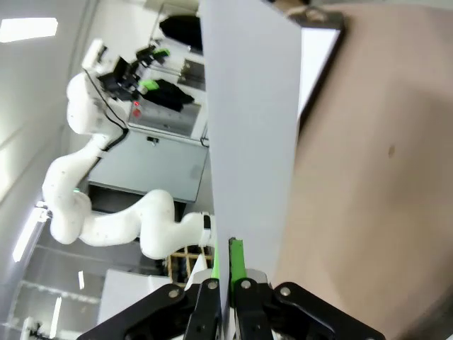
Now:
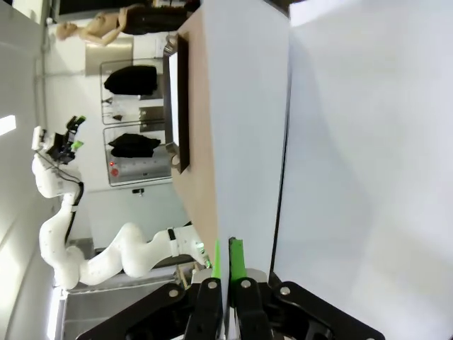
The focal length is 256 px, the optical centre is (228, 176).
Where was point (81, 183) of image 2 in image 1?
[126, 130]
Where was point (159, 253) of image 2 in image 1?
[186, 239]
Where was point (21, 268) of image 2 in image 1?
[10, 180]
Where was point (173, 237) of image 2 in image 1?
[208, 226]
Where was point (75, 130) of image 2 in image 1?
[147, 63]
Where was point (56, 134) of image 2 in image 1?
[121, 59]
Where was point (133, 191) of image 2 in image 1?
[147, 138]
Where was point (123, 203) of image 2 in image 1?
[134, 148]
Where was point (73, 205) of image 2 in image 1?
[103, 150]
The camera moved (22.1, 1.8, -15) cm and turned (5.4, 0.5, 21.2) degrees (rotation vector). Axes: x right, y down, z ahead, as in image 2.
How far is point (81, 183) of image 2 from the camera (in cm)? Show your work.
Match in image 1: (126, 130)
Lens distortion: too large to triangulate
Estimated depth ≈ 83.1 cm
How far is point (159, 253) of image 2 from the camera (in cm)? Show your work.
Match in image 1: (186, 239)
Lens distortion: too large to triangulate
Estimated depth ≈ 94.7 cm
